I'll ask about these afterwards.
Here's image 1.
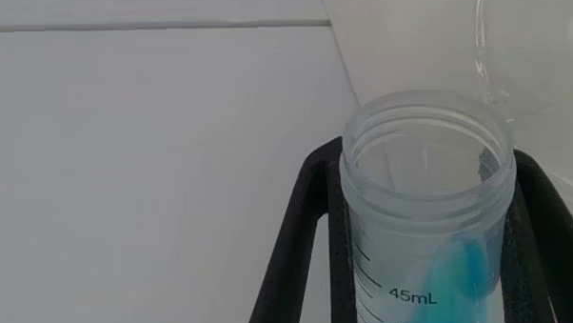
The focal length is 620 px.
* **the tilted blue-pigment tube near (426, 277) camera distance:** 4.2 inches
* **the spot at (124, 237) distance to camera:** 13.9 inches
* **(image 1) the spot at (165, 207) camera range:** 14.5 inches
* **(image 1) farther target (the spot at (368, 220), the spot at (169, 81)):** The spot at (169, 81)
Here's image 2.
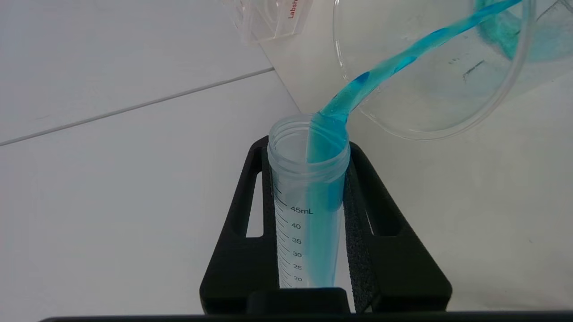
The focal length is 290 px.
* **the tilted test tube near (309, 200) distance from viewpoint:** 4.4 inches
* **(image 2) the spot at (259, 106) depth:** 16.0 inches
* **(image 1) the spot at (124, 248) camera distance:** 13.8 inches
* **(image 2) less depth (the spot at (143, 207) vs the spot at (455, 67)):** The spot at (455, 67)
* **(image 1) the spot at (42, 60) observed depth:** 15.4 inches
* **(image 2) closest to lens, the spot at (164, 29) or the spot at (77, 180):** The spot at (77, 180)
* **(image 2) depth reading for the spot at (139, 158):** 13.6 inches
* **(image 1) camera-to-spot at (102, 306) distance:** 13.1 inches
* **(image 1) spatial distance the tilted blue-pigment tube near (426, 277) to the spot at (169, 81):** 12.8 inches
